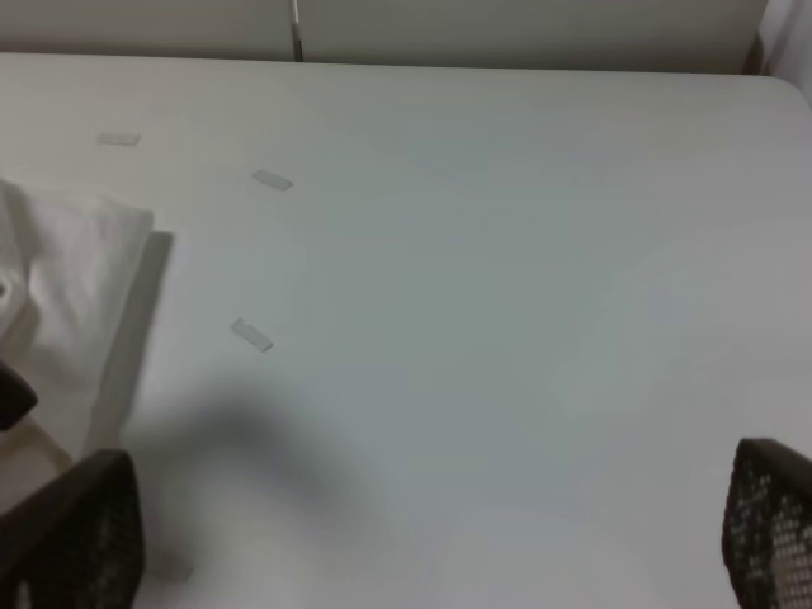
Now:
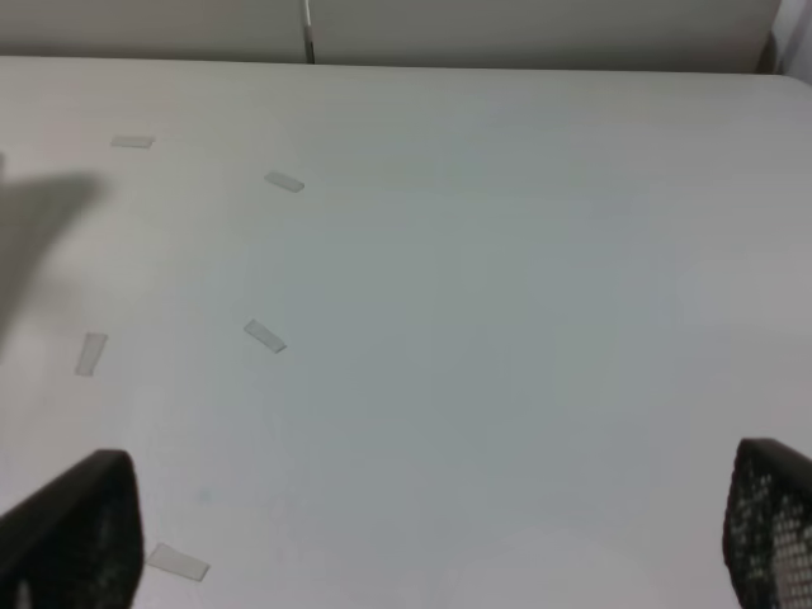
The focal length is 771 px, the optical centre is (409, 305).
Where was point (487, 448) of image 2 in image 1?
[476, 448]
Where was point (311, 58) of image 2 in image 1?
[299, 56]
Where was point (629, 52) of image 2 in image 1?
[617, 52]
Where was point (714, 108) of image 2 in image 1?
[702, 108]
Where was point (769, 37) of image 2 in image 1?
[755, 37]
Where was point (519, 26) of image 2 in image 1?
[507, 25]
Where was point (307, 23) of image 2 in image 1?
[295, 21]
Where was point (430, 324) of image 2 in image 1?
[419, 323]
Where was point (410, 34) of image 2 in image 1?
[398, 33]
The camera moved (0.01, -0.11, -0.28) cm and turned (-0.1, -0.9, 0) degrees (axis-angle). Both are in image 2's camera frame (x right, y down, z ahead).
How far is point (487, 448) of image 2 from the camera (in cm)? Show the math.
Same point in image 1: (476, 448)
Lens distortion: small
Corrected for the turn = (476, 448) rotated by (0.1, 0.9, 0) degrees = (488, 447)
Disparity in x = 488 - 487 = 1 px, too small to triangulate
Estimated depth ≈ 42.3 cm
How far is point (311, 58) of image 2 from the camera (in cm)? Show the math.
Same point in image 1: (299, 56)
Lens distortion: small
Corrected for the turn = (299, 56) rotated by (0.1, 0.9, 0) degrees = (311, 55)
Disparity in y = 55 - 58 = -3 px, too small to triangulate
Estimated depth ≈ 69.0 cm
